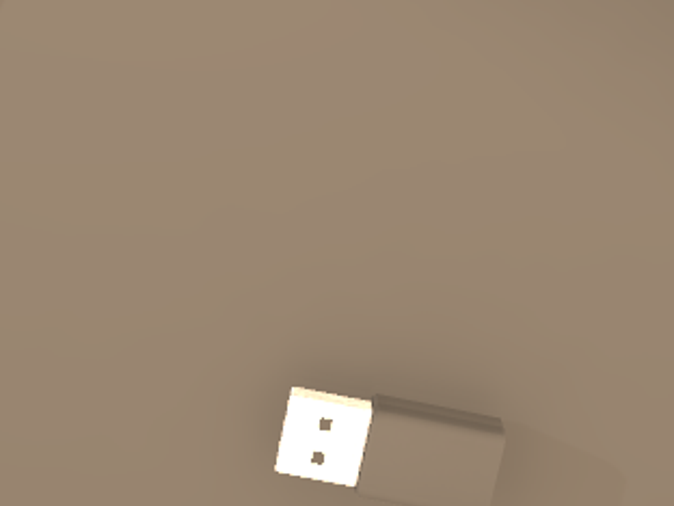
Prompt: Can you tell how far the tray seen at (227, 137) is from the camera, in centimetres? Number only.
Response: 22.3

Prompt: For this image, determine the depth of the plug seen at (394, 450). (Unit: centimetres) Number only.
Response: 22.3

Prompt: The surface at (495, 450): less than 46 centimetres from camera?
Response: Yes

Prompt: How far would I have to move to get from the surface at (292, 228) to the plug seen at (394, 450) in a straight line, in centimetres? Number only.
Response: 3.5

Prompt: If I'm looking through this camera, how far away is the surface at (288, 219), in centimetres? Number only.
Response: 22.6

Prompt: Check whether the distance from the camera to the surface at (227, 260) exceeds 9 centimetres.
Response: Yes

